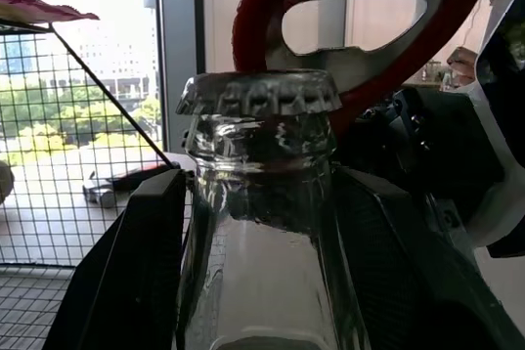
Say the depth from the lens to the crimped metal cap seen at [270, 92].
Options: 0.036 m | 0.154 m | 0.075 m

0.075 m

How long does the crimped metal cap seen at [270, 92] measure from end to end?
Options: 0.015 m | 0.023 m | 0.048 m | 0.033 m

0.033 m

